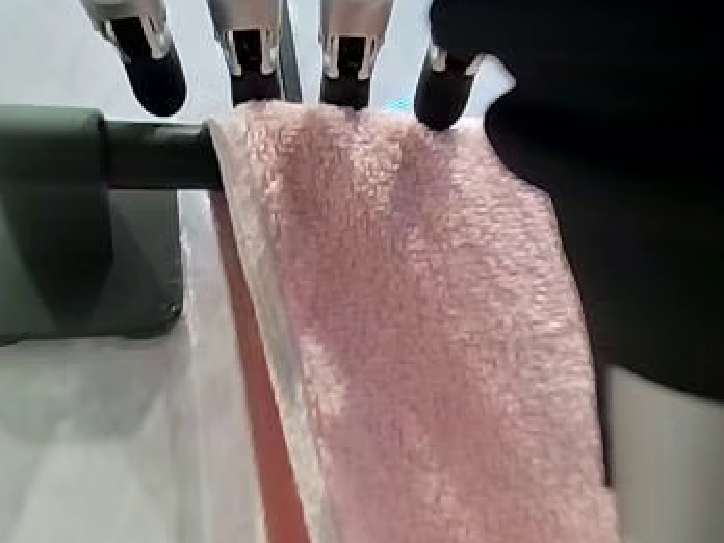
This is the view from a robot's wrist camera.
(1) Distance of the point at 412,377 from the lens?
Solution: Roughly 133 millimeters from the viewpoint.
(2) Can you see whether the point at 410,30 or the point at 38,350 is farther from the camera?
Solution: The point at 410,30 is deeper.
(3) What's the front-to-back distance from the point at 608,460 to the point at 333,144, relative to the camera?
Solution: Approximately 67 millimeters.
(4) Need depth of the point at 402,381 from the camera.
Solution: Its depth is about 132 millimeters.
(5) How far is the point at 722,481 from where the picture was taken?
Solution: Its depth is about 67 millimeters.
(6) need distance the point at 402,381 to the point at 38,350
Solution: Somewhere around 110 millimeters.
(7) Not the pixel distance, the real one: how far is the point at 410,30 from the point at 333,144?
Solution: Approximately 139 millimeters.
